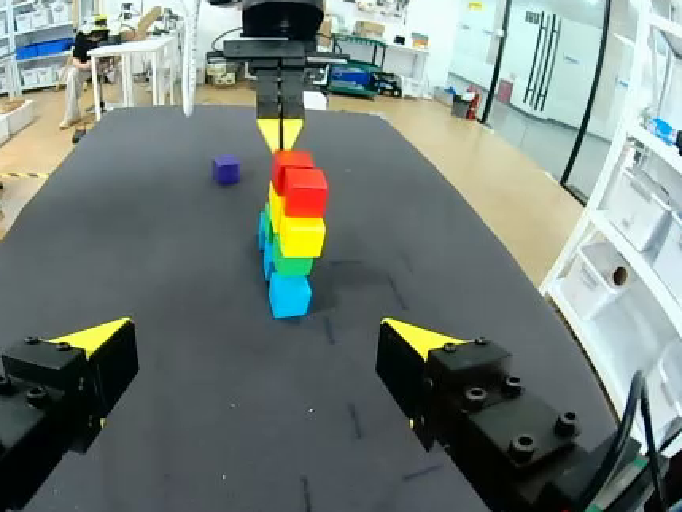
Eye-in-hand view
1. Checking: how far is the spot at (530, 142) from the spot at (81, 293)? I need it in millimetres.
4417mm.
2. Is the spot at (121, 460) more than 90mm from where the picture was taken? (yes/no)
Yes.
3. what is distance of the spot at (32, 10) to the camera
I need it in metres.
1.882m.
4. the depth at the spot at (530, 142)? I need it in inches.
138.8in.
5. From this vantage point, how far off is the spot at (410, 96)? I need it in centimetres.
430.2cm.
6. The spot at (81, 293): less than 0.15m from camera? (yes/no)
No.
